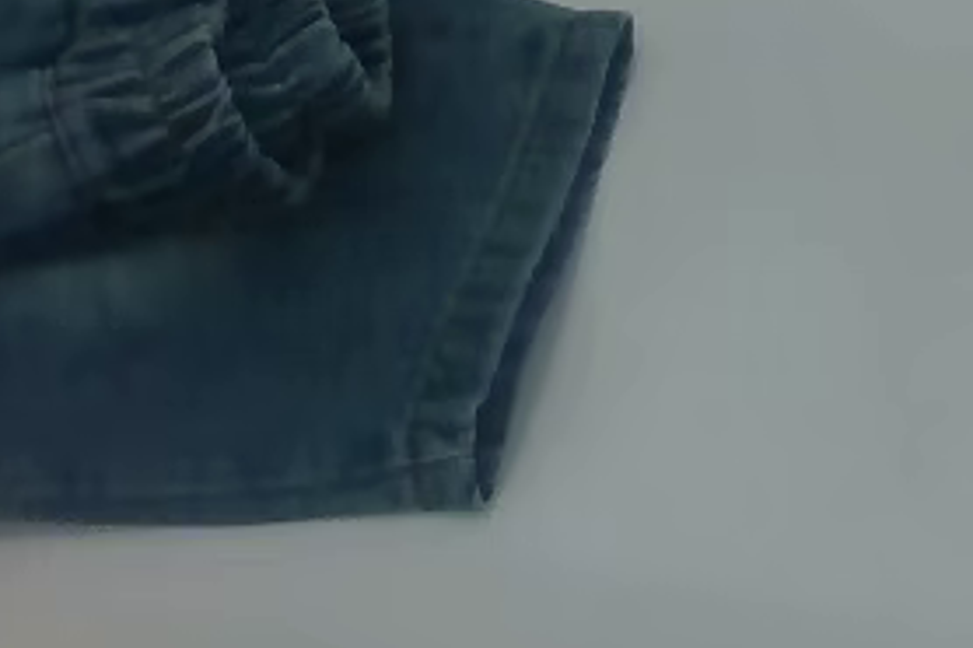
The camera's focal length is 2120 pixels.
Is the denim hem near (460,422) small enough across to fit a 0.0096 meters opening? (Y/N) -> N
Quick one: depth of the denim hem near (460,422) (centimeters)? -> 53.6 centimeters, roughly.
